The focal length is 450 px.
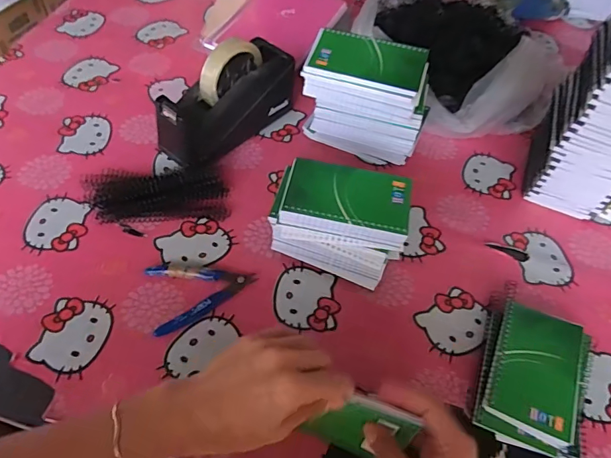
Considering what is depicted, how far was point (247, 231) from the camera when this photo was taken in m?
0.56

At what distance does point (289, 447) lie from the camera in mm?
414

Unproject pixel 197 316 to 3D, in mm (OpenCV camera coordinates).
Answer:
(-118, 96, 480)

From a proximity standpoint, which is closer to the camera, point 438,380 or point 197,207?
point 438,380

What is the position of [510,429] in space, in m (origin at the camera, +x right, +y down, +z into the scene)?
(0.199, 0.195, 0.432)

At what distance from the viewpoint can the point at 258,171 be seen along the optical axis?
0.62 m

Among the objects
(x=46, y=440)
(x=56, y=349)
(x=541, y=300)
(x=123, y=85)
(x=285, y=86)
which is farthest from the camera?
(x=123, y=85)

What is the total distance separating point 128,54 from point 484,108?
1.919 ft

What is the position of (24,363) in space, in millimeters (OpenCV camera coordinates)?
(-283, 135, 439)

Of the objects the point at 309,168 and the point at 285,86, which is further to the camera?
the point at 285,86

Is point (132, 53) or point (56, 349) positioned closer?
point (56, 349)

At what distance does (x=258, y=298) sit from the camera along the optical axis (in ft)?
1.65

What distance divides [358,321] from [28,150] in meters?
0.51

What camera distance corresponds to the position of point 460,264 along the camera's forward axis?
1.818 feet

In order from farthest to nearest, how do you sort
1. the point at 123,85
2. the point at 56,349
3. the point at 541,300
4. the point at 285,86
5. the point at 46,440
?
the point at 123,85
the point at 285,86
the point at 541,300
the point at 56,349
the point at 46,440

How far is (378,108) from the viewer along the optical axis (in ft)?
1.78

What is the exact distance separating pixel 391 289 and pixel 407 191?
4.77 inches

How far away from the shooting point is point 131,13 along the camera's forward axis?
85.3 centimetres

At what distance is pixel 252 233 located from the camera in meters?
0.56

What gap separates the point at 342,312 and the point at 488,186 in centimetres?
29.8

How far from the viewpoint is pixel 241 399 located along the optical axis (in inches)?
12.21

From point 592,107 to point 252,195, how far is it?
40.8 cm

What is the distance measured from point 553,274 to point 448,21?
41.1cm
